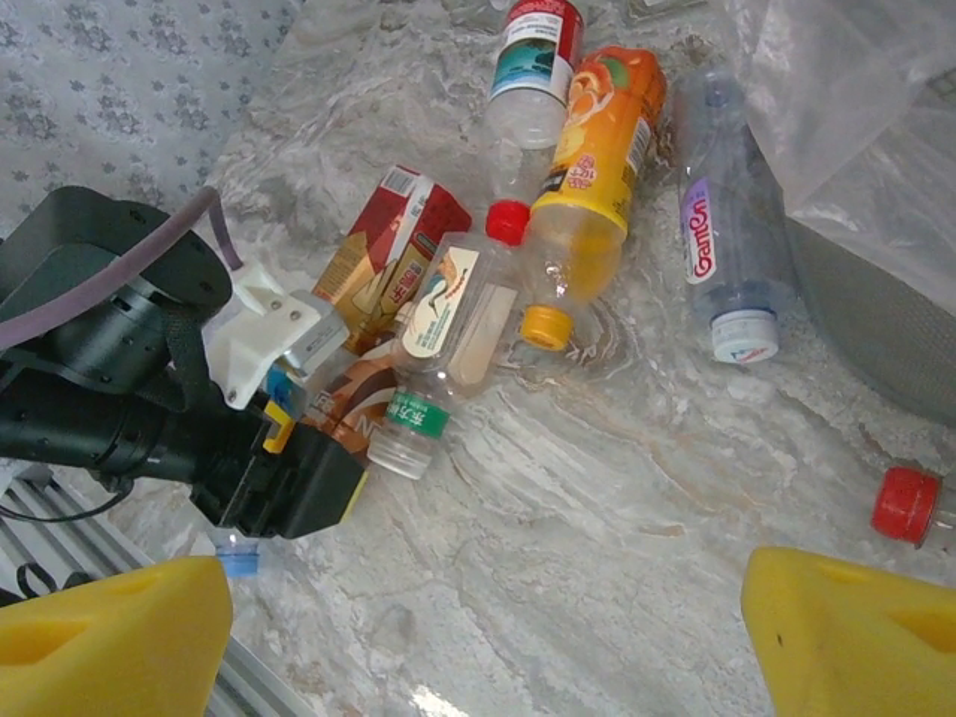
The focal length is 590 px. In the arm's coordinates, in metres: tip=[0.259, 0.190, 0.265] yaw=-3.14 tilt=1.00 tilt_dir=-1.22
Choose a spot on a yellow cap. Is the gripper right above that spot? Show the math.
Yellow cap: pixel (545, 329)
Going straight down, the gripper lands at: (720, 626)
Error right in the image ≈ -0.062 m
Error up in the image ≈ 0.163 m
Image right, in the arm's axes = (cos(yaw), sin(yaw)) = (cos(-3.14), sin(-3.14)) = (-1.000, -0.002)
Image up, in the arm's axes = (-sin(yaw), cos(yaw)) = (0.002, -1.000)
Move = error right * image right + error up * image up = -0.062 * (-1.000, -0.002) + 0.163 * (0.002, -1.000) = (0.062, -0.163) m
Target = tip + move = (0.259, 0.190) + (0.062, -0.163) = (0.321, 0.027) m
Distance to move = sqrt(0.062^2 + (-0.163)^2) = 0.174 m
Lined up (within 0.02 m)? 0.174 >= 0.02, so no
